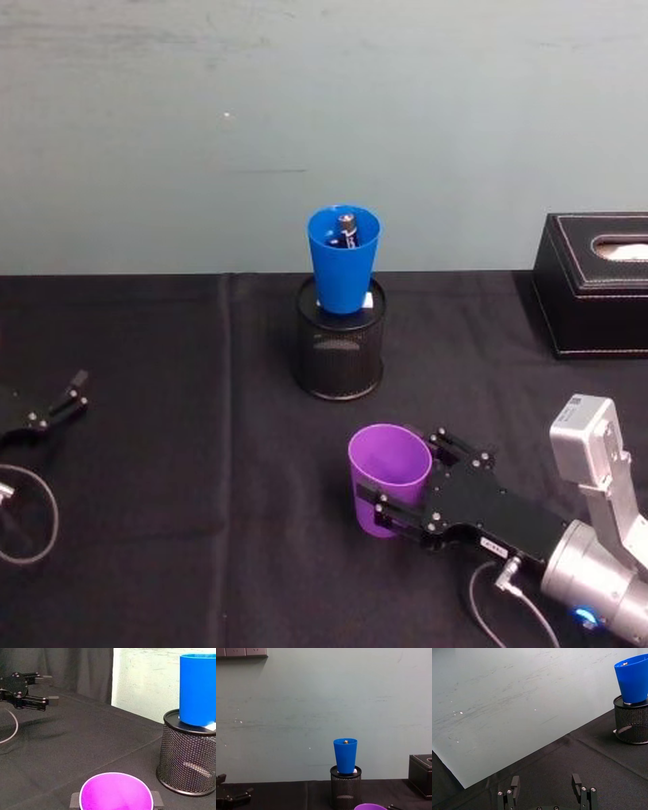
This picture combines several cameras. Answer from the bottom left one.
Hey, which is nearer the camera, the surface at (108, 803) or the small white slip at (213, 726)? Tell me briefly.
I'd say the surface at (108, 803).
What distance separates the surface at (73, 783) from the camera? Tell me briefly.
Its depth is about 30.5 centimeters.
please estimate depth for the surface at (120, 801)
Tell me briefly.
I'd estimate 16.8 centimeters.
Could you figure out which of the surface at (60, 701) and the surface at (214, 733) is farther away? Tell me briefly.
The farther one is the surface at (60, 701).
